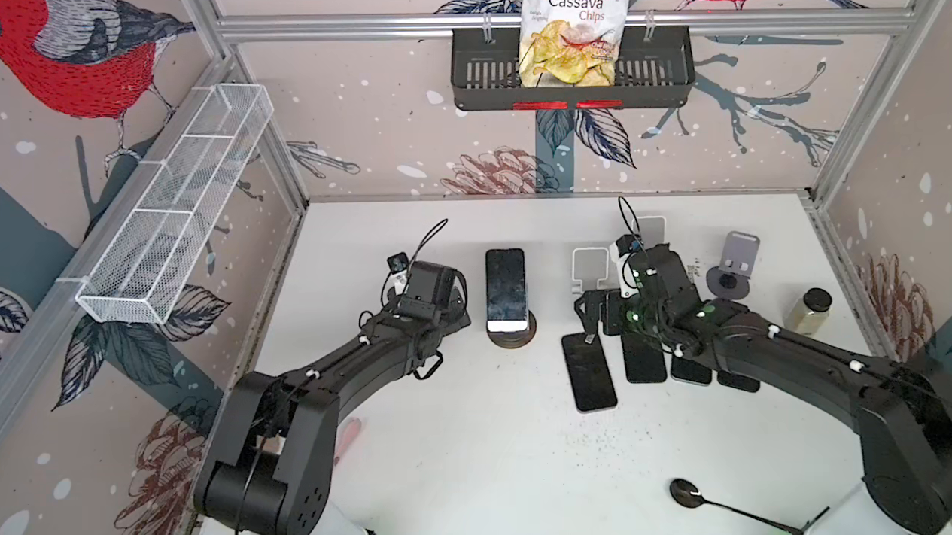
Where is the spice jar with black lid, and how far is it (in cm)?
(807, 315), 94.1 cm
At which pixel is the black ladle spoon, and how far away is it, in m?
(685, 493), 0.810 m
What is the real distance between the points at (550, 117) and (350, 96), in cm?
40.4
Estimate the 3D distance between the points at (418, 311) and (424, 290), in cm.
3.2
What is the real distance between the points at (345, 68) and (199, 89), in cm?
25.0
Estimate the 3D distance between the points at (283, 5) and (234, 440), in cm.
76.1
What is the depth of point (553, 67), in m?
0.89
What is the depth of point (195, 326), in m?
0.91
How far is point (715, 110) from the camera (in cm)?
112.6
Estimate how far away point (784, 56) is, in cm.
103.5
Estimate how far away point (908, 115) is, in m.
0.99
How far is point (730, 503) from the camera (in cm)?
82.0
